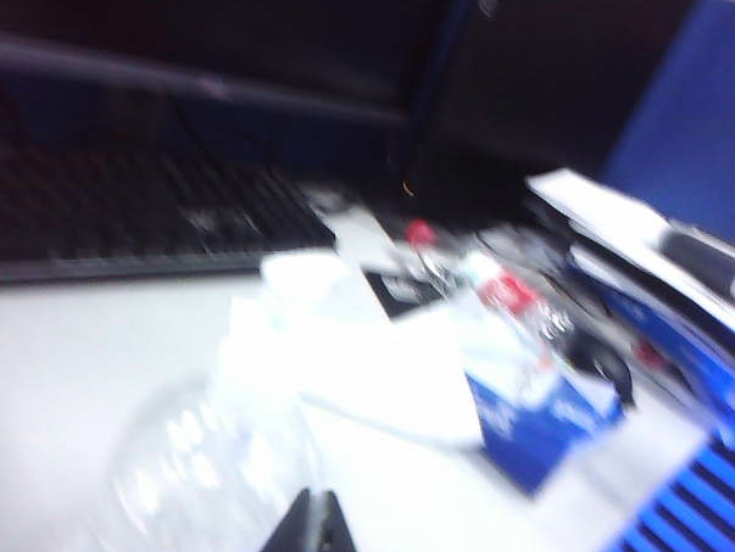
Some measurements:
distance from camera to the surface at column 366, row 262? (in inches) About 24.1in from the camera.
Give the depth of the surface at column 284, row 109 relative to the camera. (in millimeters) I'd say 550mm.
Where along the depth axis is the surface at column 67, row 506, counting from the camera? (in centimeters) Maybe 25.9cm.
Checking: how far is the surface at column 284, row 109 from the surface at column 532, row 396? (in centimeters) About 35.8cm apart.
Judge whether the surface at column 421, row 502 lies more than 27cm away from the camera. Yep
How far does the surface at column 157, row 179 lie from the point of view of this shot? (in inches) That's 19.4in.
